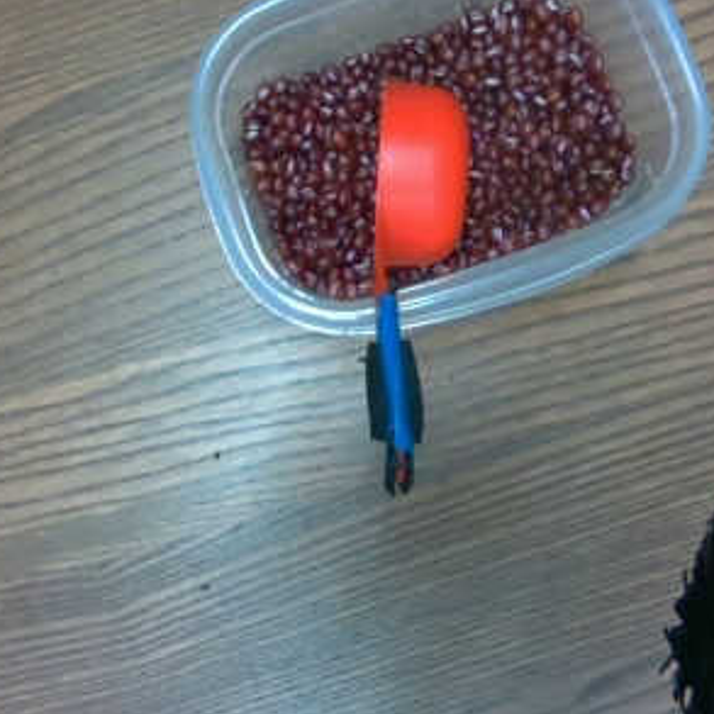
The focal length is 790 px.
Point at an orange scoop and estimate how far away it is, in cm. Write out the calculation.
Position in the image: (422, 152)
Edges: (417, 264), (428, 86)
Size in the image = √((428 - 417)² + (264 - 86)²) = 178 px
Physical size ≈ 5.8 cm
Distance from the camera = focal length · physical size / size in the image = 790 · 5.8 / 178 = 25.7 cm
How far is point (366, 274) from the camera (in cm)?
28.4
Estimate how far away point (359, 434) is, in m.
0.31
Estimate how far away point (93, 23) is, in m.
0.34
